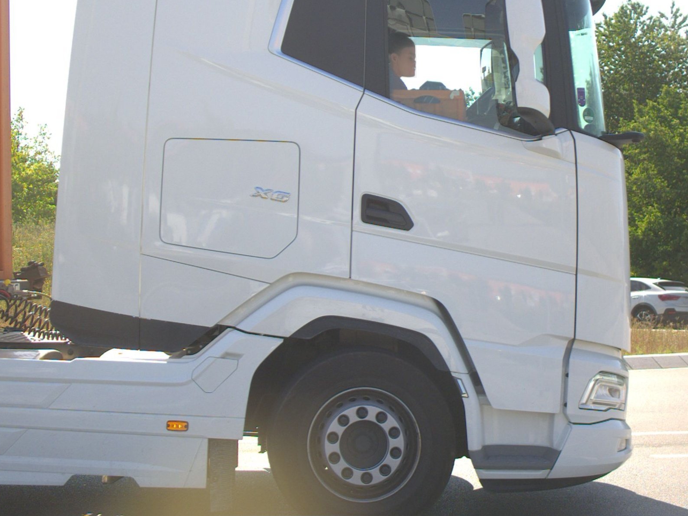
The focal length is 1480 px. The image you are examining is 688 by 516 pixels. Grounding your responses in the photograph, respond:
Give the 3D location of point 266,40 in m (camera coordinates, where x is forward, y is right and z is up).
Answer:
(7.60, -0.40, 1.11)

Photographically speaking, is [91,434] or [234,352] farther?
[234,352]

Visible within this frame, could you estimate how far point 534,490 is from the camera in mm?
9274

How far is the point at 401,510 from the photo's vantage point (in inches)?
333

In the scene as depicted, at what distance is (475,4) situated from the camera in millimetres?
7272

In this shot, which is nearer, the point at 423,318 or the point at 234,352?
the point at 423,318

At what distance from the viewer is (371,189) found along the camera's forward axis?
7534 millimetres

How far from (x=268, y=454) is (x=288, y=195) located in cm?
133

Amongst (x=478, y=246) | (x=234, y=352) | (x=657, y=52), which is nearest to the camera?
(x=478, y=246)

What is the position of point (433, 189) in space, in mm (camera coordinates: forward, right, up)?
(7540, 457, 344)

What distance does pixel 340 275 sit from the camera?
757 centimetres

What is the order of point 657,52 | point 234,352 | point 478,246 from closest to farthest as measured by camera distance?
point 478,246, point 234,352, point 657,52

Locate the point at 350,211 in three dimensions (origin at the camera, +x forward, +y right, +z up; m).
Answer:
(7.57, 0.03, 0.24)

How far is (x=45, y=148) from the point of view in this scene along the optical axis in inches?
301

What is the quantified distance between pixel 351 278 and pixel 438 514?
5.33 feet

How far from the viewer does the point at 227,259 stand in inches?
299

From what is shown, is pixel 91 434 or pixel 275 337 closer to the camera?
pixel 91 434

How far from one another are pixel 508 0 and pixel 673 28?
69.7 meters

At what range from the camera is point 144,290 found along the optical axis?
766 centimetres

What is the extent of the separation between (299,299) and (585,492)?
2704mm

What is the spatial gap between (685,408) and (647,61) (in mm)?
60708

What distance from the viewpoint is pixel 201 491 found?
30.1ft

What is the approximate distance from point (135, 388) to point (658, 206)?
46847mm
